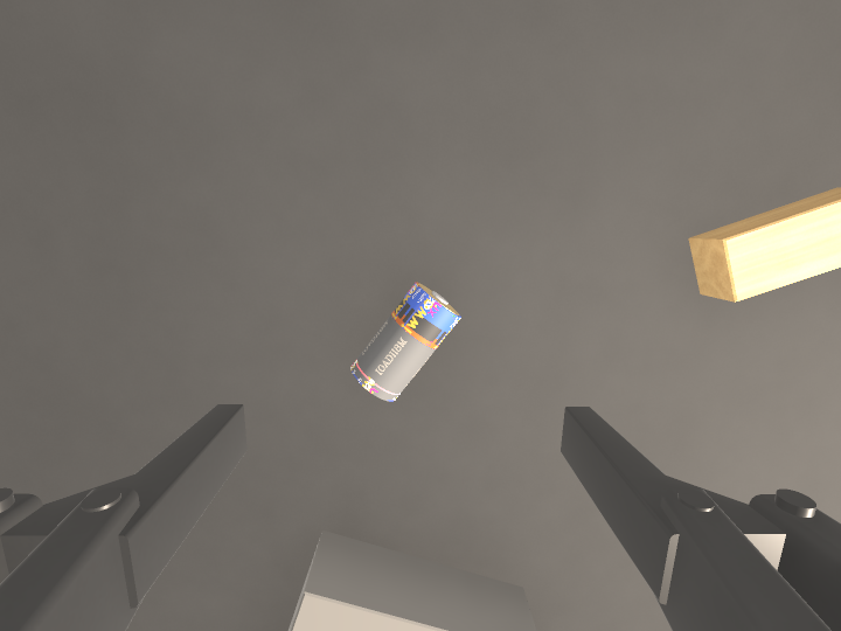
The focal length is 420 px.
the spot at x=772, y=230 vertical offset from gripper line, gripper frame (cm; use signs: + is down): -4.3
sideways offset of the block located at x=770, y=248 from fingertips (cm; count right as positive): +15.2
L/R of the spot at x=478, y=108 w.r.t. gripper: right
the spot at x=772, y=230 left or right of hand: right
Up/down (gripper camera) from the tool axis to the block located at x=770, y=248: up
